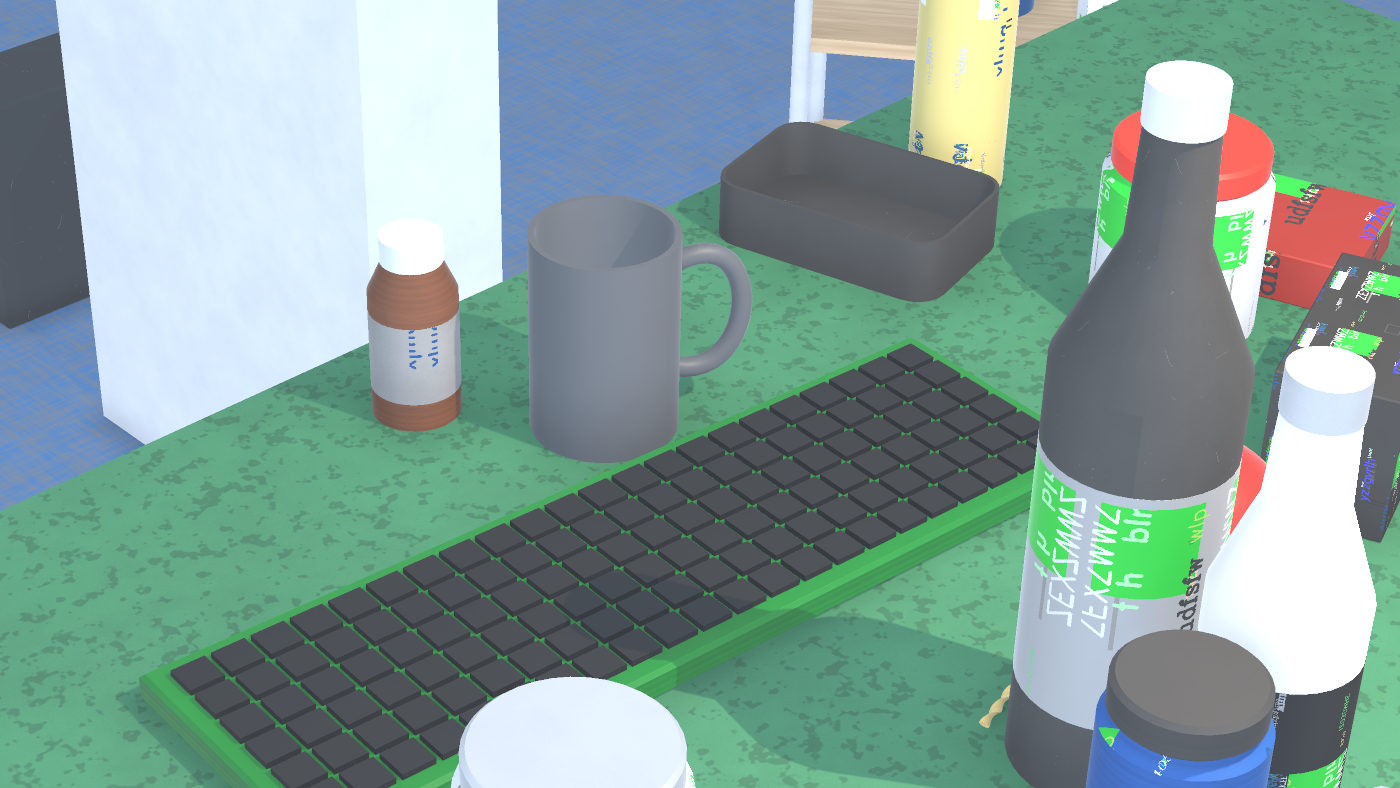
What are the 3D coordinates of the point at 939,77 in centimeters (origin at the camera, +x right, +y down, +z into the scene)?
(12.8, -16.9, 143.2)

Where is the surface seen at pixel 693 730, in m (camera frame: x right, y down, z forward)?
(-0.003, 0.137, 1.092)

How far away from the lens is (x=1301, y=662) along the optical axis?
0.93 metres

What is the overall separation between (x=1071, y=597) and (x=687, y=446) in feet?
0.90

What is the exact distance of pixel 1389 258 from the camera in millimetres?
1433

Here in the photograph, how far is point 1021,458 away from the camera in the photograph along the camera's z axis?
48.57 inches

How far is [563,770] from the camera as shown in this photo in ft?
2.98

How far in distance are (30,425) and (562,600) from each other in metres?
1.71

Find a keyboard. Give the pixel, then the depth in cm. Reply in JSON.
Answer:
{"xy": [614, 577], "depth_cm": 114.9}

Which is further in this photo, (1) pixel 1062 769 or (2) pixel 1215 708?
(1) pixel 1062 769

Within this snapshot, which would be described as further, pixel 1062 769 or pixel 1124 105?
pixel 1124 105

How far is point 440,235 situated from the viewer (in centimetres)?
123.7

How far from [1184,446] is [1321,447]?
72mm

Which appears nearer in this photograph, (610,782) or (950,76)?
(610,782)

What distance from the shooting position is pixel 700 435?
4.096 ft

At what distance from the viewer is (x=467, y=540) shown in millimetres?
1169

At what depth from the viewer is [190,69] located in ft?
7.73

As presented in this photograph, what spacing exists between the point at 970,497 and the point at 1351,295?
20.8 cm
